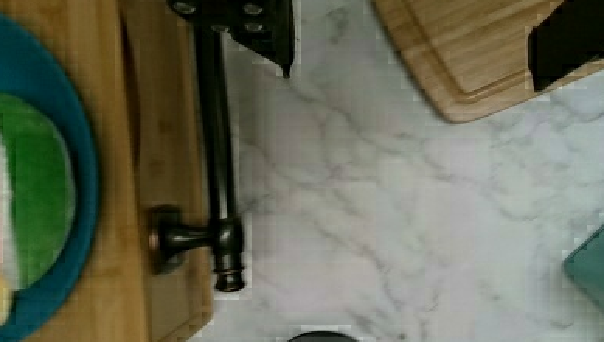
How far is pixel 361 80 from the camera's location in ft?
1.421

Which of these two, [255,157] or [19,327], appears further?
[255,157]

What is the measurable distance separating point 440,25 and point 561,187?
0.172 m

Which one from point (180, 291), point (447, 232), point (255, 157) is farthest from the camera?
point (255, 157)

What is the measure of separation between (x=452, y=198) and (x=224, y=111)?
0.696ft

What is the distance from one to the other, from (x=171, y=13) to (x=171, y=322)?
0.261m

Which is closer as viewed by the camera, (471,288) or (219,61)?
(219,61)

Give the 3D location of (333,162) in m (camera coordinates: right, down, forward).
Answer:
(0.029, -0.008, 0.440)

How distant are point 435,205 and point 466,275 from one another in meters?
0.067

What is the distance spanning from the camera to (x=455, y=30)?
1.315 feet

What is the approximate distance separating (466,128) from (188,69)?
0.259m

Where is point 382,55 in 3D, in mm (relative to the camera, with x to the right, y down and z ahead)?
(73, -104, 429)

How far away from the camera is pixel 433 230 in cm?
42.5

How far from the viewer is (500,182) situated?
1.356 ft

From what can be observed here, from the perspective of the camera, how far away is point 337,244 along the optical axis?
442 millimetres

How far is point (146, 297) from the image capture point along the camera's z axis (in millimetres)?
337

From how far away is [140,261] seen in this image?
1.092ft

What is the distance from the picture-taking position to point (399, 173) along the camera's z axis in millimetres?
430

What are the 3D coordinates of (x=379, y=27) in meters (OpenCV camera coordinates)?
(0.070, -0.129, 0.428)

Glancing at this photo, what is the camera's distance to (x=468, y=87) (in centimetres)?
40.2

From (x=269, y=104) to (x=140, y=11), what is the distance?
135mm

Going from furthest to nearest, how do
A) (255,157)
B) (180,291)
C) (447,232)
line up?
(255,157) > (447,232) > (180,291)

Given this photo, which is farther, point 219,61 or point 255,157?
point 255,157
